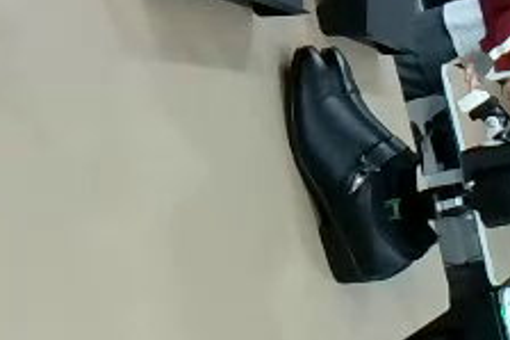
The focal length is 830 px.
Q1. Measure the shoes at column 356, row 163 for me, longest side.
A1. about 26.7 centimeters

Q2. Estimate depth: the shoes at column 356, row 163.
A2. about 88.1 centimeters

